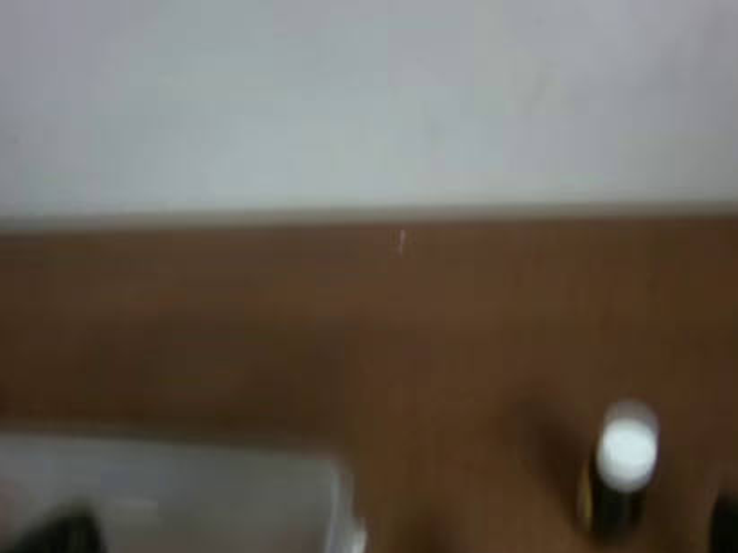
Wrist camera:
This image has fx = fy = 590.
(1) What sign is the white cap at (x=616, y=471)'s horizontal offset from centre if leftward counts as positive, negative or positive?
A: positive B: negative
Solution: B
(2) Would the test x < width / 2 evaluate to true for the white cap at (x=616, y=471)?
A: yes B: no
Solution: B
